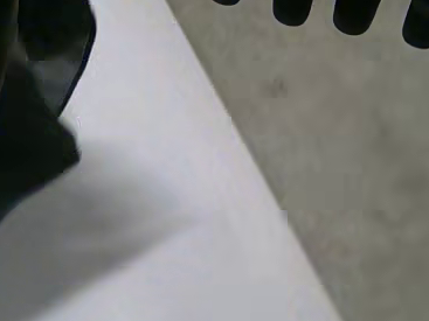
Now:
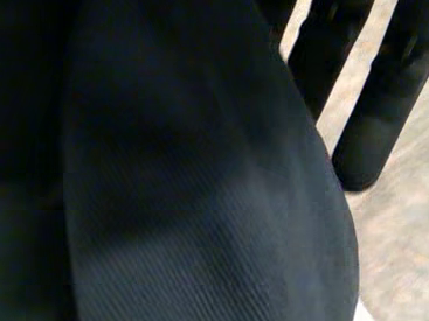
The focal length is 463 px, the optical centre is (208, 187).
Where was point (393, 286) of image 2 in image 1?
[234, 50]
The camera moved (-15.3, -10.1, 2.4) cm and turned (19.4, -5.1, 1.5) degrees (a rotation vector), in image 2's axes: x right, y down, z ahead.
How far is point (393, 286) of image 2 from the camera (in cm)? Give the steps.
Same point in image 1: (234, 50)
Lens distortion: small
With the camera's turn undone = (234, 50) rotated by (-19.4, 5.1, -1.5) degrees = (273, 209)
Parallax in x = 273 - 393 = -120 px
Pixels from centre = 273 - 208 = 65 px
Depth = (focal length * move right - pixels from centre * move ahead) / parallax = (463 * (-15.3) - 65 * 2.4) / (-120) = (-7083.9 - 156) / (-120) = -7239.9 / (-120) = 60.3 cm
